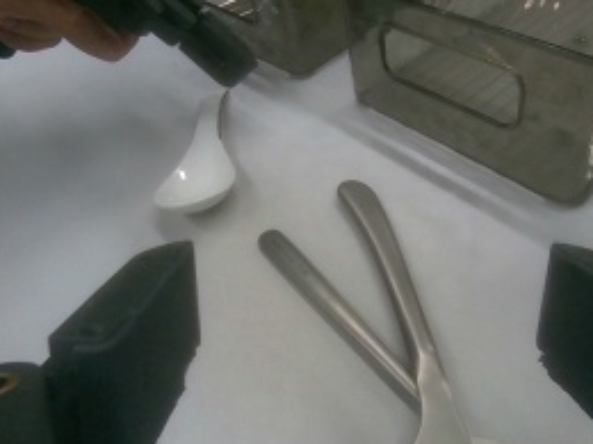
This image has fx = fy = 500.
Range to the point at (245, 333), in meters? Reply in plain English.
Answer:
The range from the camera to the point at (245, 333) is 0.21 m.
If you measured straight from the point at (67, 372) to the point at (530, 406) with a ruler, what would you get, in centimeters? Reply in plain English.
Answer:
Measured point to point, the point at (67, 372) and the point at (530, 406) are 16 cm apart.
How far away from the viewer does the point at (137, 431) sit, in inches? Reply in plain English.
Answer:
Measured from the camera, the point at (137, 431) is 3 in away.
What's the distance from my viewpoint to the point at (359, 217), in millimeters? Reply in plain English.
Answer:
Along the camera's viewing axis, the point at (359, 217) is 242 mm out.
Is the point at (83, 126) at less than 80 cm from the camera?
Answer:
yes
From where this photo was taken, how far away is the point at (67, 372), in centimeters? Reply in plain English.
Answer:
The camera sees the point at (67, 372) at a depth of 7 cm.
